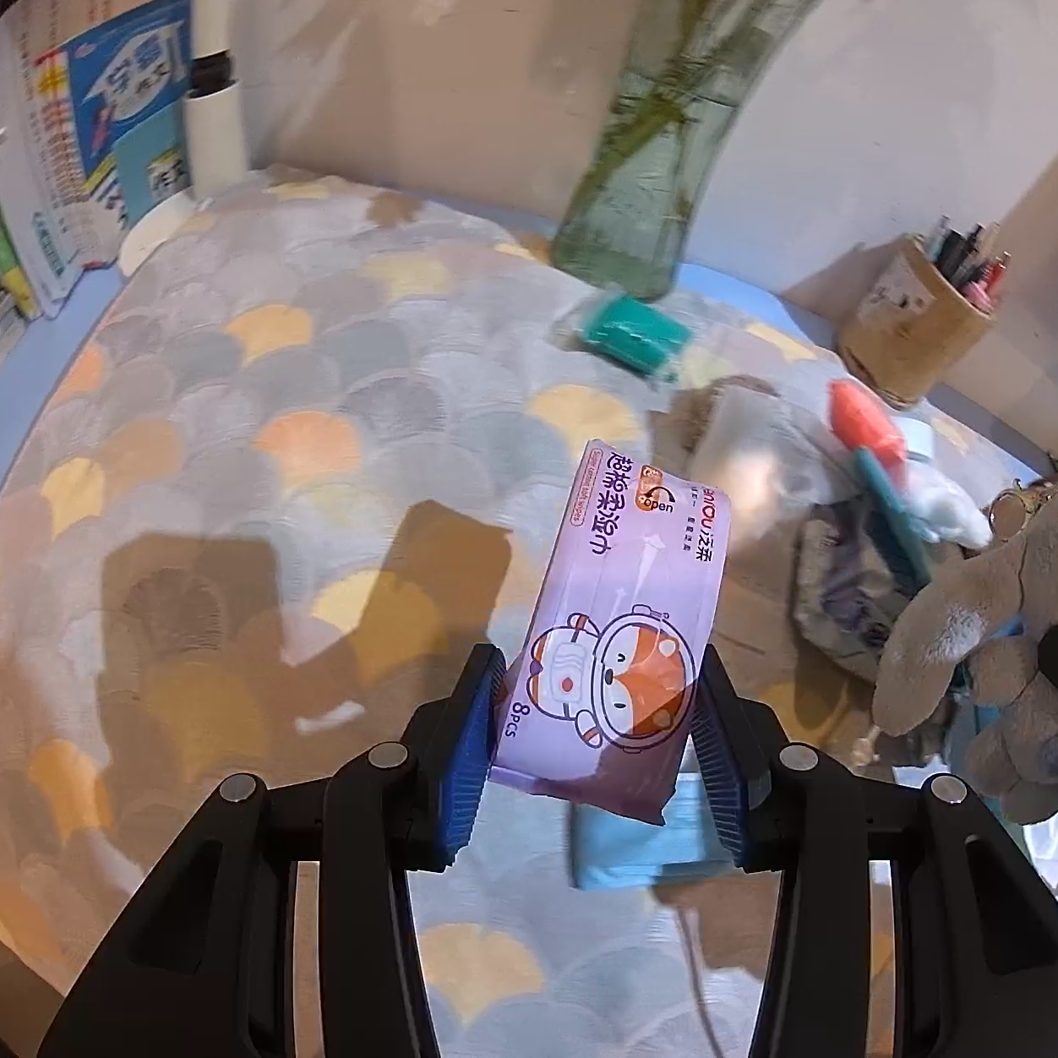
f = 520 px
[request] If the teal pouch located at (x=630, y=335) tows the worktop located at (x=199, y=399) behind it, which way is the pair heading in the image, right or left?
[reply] Right.
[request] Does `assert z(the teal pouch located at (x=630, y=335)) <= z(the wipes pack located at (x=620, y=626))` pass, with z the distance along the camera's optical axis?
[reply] No.
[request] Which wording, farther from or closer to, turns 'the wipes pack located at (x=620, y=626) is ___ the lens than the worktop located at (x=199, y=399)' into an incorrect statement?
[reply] Farther from.
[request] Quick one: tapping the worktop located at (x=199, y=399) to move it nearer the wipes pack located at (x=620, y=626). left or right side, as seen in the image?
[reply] Left.
